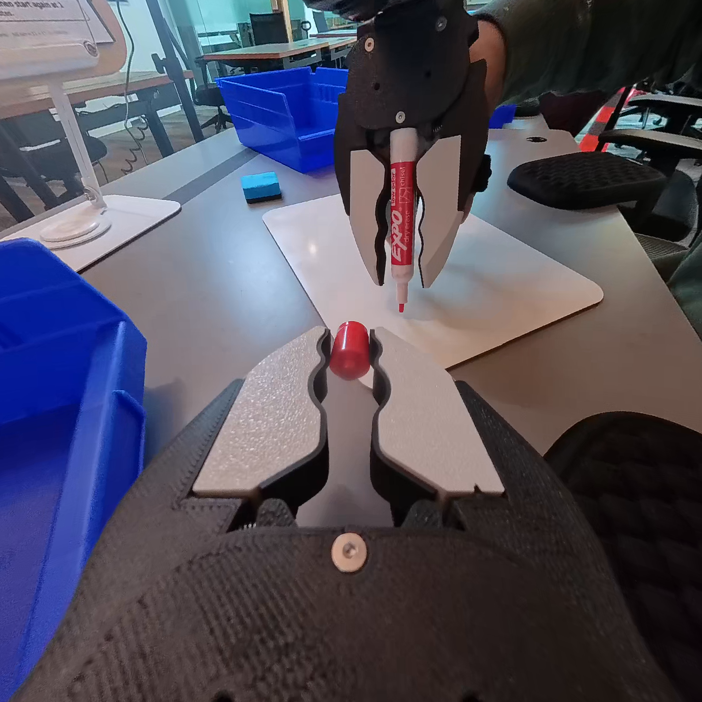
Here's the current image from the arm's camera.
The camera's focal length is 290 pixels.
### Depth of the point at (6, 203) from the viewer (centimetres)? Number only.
138.1

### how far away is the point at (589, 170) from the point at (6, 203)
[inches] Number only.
87.3

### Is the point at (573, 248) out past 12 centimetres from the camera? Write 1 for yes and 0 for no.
1

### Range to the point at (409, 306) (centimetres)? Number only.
25.1

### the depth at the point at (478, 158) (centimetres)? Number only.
17.3

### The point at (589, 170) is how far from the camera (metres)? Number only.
0.385

